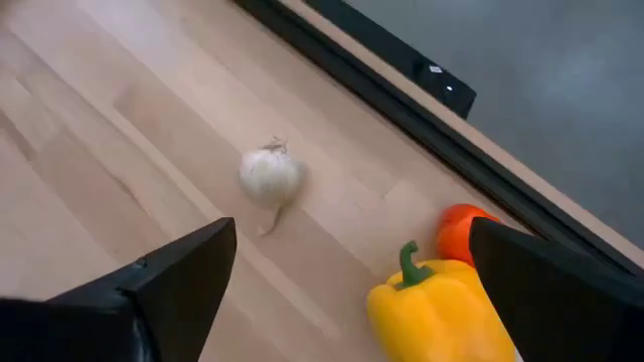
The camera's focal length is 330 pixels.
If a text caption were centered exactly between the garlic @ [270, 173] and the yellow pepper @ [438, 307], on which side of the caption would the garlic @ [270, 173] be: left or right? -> left
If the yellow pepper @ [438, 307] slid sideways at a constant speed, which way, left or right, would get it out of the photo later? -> left
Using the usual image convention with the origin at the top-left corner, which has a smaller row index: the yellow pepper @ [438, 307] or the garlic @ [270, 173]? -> the garlic
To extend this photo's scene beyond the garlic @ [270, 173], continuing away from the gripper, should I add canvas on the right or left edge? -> left
